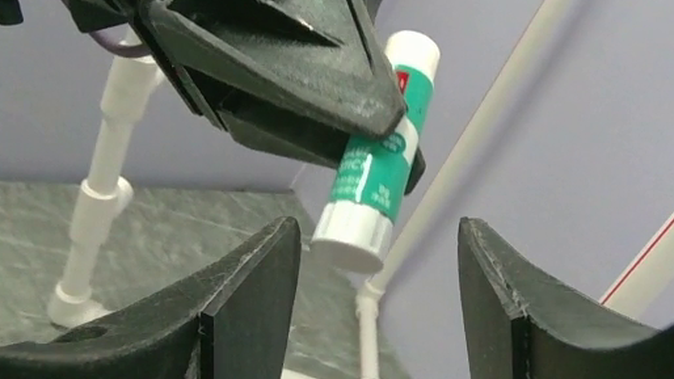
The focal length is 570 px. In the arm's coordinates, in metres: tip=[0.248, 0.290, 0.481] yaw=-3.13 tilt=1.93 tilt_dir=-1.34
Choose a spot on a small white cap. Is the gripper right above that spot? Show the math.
Small white cap: at (350, 243)
Where the gripper would land: (379, 232)
Error right in the image ≈ -0.006 m
Error up in the image ≈ -0.008 m
Image right, in the arm's axes = (cos(yaw), sin(yaw)) = (cos(-3.13), sin(-3.13)) = (-1.000, -0.012)
Image up, in the arm's axes = (-sin(yaw), cos(yaw)) = (0.012, -1.000)
Move = error right × image right + error up × image up = -0.006 × (-1.000, -0.012) + (-0.008) × (0.012, -1.000) = (0.006, 0.008) m
Goal = tip + move = (0.248, 0.290) + (0.006, 0.008) = (0.254, 0.298) m
Length of the move = √(0.006² + 0.008²) = 0.010 m
Lined up (within 0.02 m)? 0.010 < 0.02, so yes
